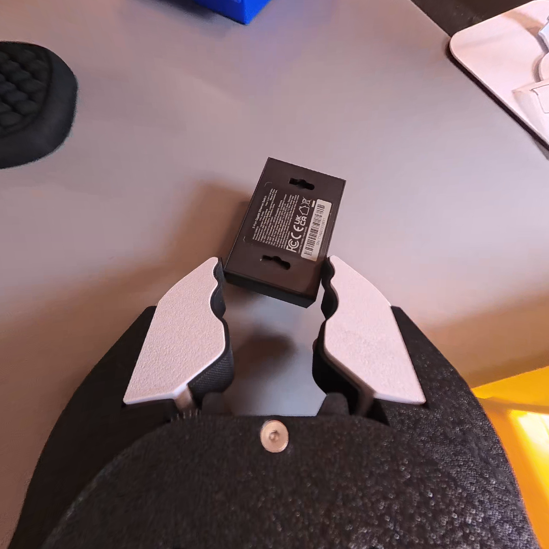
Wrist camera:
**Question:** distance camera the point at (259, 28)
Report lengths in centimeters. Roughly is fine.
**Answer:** 25 cm

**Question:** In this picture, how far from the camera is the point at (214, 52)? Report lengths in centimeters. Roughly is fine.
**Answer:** 24 cm

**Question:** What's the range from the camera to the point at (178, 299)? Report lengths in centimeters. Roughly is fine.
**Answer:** 9 cm

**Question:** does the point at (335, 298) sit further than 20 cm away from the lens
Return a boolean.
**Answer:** false

